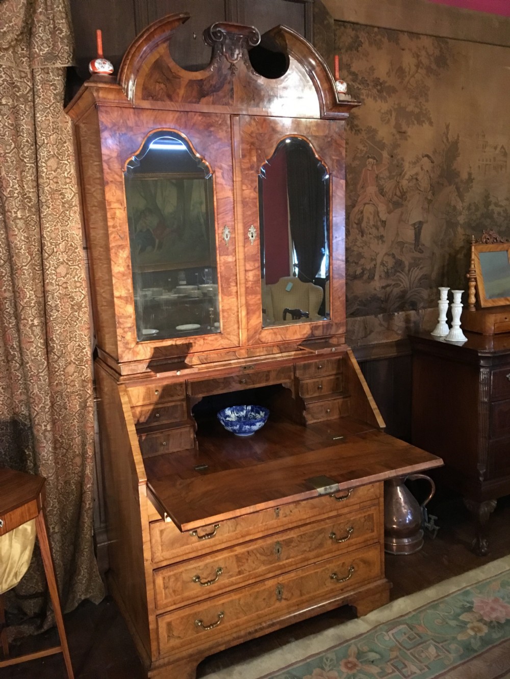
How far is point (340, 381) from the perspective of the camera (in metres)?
2.17

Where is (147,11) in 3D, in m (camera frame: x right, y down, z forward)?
(-0.40, -1.20, 2.01)

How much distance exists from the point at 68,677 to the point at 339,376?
1.41 m

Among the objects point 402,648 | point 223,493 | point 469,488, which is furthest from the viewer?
point 469,488

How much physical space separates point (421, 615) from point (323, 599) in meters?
0.40

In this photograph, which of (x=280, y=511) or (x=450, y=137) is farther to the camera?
(x=450, y=137)

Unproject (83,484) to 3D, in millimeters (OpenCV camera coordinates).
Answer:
(-660, 559, 2104)

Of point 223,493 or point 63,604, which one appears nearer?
point 223,493

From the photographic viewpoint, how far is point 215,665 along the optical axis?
1870mm

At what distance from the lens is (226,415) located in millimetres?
2107

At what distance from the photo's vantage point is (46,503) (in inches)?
78.6

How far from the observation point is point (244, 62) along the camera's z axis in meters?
1.79

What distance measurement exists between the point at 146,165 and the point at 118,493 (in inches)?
45.7

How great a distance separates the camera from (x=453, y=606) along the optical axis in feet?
6.90

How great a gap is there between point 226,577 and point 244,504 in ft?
1.37

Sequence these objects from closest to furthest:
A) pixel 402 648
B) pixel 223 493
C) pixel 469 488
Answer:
pixel 223 493
pixel 402 648
pixel 469 488

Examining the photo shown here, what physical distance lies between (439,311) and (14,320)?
188 cm

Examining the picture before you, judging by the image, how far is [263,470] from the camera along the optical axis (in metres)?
1.75

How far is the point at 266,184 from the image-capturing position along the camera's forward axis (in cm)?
190

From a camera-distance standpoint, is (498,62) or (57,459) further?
(498,62)

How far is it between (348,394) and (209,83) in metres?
1.23

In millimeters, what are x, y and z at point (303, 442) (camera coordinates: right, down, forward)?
(175, 369, 1961)

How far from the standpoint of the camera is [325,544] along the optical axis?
6.37ft
